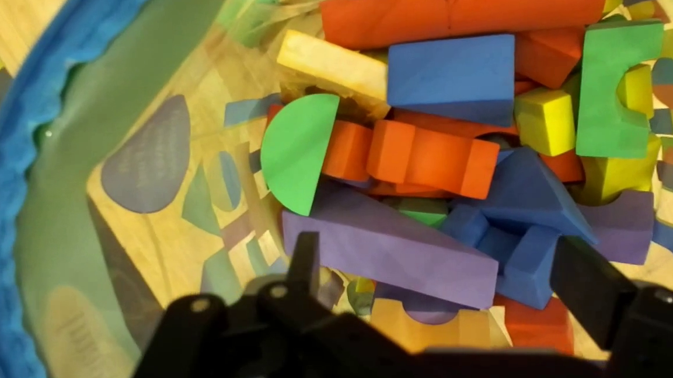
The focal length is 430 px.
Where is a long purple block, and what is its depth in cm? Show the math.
Pixel: (394, 255)
Endpoints: (283, 209), (496, 274)
Apparent size = √((496 - 283)² + (274 - 209)²) = 223 px
Real size ≈ 15.2 cm
Distance = focal length · real size / apparent size = 430 · 15.2 / 223 = 29.3 cm
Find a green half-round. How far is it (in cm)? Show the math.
Pixel: (297, 153)
Endpoints: (279, 201), (308, 95)
Apparent size = √((308 - 279)² + (201 - 95)²) = 110 px
Real size ≈ 7.0 cm
Distance = focal length · real size / apparent size = 430 · 7.0 / 110 = 27.4 cm
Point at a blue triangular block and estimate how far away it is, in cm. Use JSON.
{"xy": [528, 193], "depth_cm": 27.1}
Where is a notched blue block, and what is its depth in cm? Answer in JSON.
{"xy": [531, 263], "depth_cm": 25.6}
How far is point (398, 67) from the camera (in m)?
0.255
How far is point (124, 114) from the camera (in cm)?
14.6
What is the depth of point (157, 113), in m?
0.194
